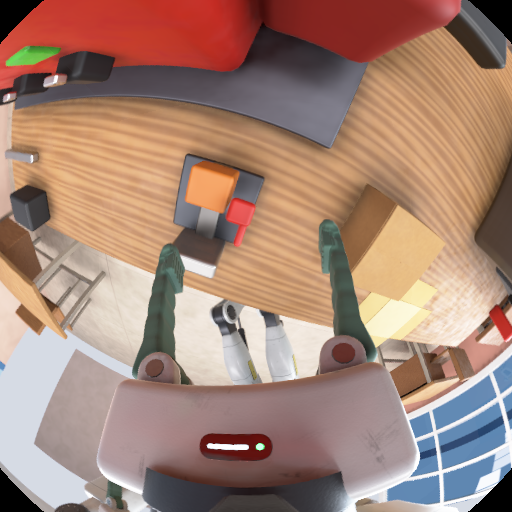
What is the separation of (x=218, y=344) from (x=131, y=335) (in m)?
1.264

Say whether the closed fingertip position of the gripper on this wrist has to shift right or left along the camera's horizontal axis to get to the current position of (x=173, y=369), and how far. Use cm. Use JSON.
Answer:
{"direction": "left", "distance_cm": 2.7}

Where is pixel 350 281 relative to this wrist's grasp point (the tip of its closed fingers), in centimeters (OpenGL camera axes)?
(5.9, -2.3, 7.6)

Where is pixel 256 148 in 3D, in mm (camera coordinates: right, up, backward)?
(1, 134, -225)

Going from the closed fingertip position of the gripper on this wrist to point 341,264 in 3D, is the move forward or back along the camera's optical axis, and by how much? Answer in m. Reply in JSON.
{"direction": "back", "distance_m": 0.061}

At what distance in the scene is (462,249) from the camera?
0.868 feet

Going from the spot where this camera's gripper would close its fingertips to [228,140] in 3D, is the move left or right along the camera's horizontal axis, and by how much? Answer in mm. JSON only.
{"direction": "left", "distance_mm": 28}

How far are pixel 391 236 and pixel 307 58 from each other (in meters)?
0.215

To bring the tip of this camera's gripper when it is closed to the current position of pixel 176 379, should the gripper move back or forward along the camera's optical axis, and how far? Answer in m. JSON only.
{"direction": "back", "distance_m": 0.111}

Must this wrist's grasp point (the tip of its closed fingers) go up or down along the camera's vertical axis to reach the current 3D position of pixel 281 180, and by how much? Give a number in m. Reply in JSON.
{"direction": "up", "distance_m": 0.089}

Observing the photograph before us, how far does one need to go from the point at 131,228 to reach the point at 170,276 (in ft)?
0.771

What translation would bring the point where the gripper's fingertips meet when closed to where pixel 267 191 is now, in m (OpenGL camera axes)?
(0.022, 0.077, -0.080)

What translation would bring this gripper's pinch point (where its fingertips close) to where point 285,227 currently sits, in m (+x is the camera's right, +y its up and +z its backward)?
(0.050, 0.032, -0.109)

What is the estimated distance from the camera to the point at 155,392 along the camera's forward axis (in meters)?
0.049

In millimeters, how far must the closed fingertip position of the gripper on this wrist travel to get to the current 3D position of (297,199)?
124

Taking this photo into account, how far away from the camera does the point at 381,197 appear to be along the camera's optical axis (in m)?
0.194

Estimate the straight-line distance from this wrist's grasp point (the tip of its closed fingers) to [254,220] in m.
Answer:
0.115

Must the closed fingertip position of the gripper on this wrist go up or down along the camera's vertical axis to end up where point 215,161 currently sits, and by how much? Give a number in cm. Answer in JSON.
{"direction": "up", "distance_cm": 11.1}

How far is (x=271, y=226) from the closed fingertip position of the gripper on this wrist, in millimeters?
119

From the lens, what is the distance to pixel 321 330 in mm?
1654
